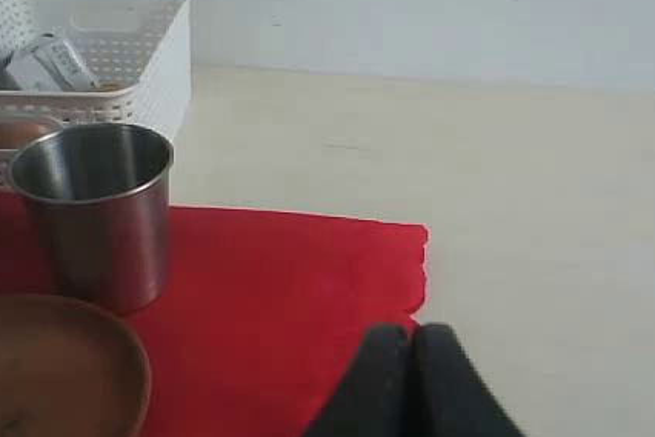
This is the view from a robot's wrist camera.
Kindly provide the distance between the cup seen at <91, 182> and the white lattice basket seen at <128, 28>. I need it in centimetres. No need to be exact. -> 25 centimetres
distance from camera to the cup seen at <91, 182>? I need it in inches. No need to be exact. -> 16 inches
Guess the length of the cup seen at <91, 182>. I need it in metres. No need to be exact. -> 0.09 metres
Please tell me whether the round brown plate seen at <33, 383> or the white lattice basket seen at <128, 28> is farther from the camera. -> The white lattice basket
